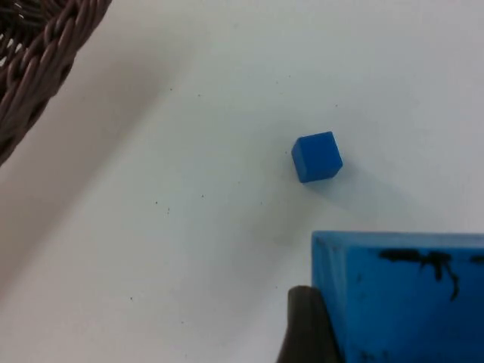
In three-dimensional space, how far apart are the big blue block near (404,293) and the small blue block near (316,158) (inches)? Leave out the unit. 11.0
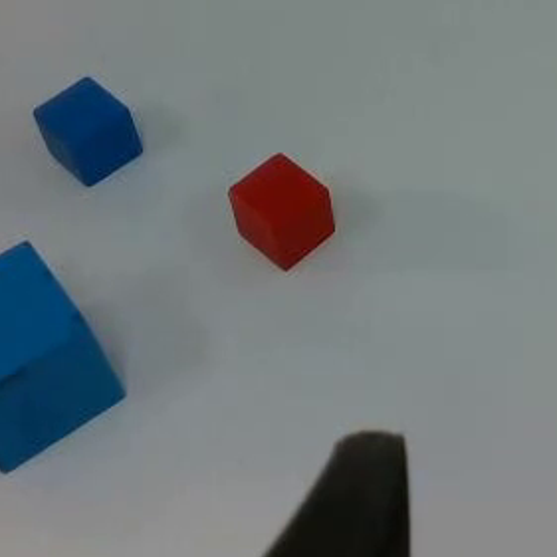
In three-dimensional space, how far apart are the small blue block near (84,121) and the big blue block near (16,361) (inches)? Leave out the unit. 5.1
